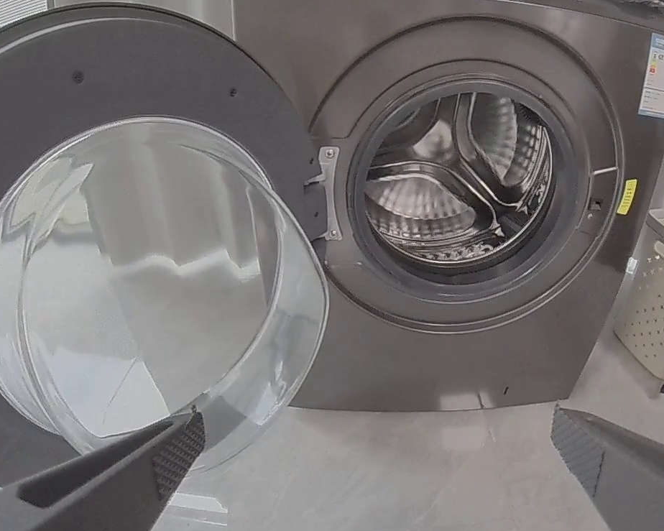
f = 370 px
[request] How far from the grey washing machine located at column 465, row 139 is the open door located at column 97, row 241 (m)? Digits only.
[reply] 0.668
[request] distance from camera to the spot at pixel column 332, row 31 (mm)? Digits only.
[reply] 367
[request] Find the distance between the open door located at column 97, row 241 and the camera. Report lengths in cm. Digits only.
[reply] 24.8
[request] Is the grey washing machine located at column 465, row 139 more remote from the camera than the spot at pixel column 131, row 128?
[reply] yes
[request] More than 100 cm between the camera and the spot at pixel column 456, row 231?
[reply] no
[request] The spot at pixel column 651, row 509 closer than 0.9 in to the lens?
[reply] no
